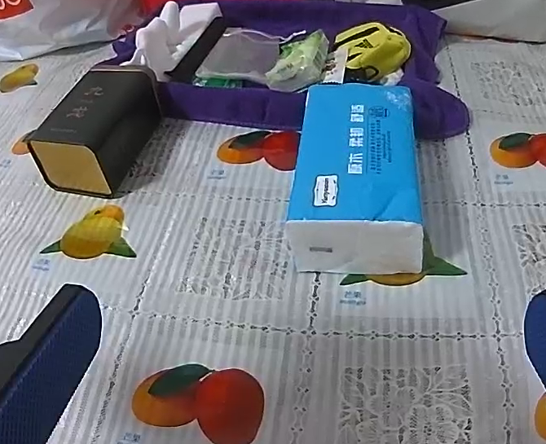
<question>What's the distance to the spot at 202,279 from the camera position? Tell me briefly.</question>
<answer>358 millimetres.</answer>
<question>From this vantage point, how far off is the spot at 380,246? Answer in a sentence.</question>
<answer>It's about 324 millimetres away.</answer>
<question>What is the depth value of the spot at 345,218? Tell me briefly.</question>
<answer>Close to 311 millimetres.</answer>
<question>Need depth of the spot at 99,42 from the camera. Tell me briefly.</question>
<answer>Approximately 641 millimetres.</answer>
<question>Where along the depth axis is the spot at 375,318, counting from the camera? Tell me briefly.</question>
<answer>Estimated at 321 millimetres.</answer>
